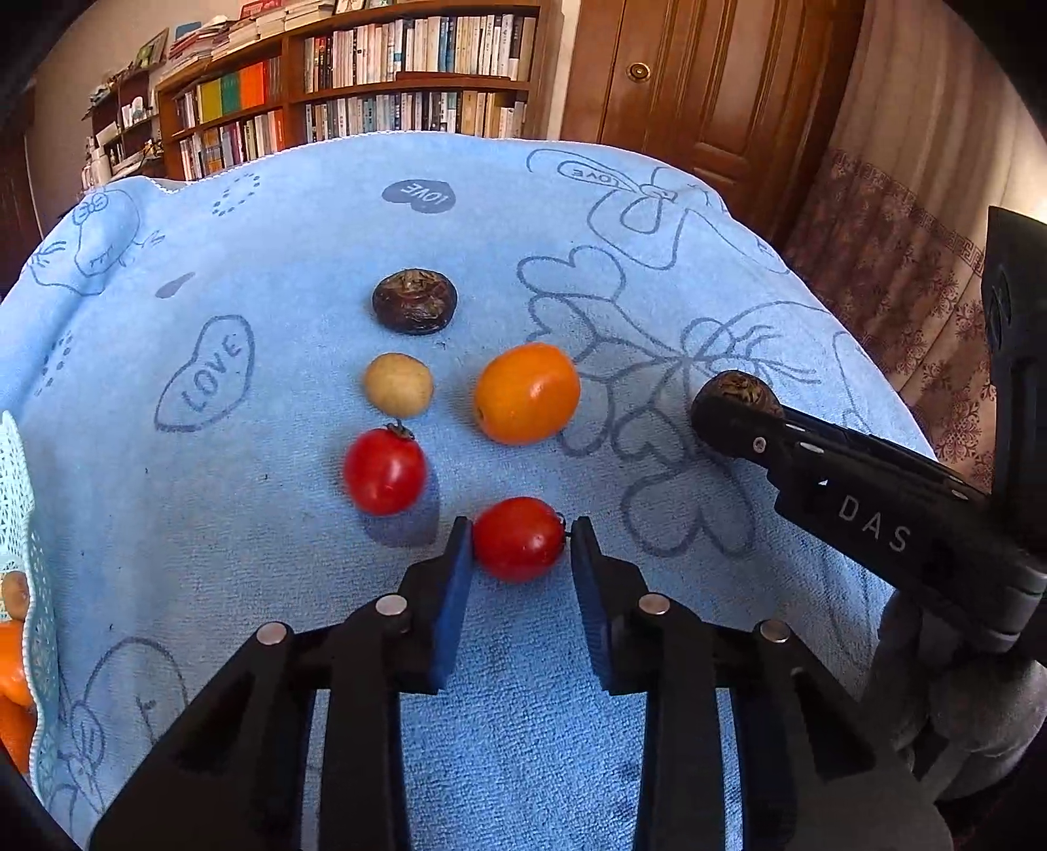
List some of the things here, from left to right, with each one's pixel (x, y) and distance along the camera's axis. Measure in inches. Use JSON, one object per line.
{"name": "small beige round fruit", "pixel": [400, 385], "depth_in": 5.8}
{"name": "orange fruit", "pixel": [529, 393], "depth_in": 5.5}

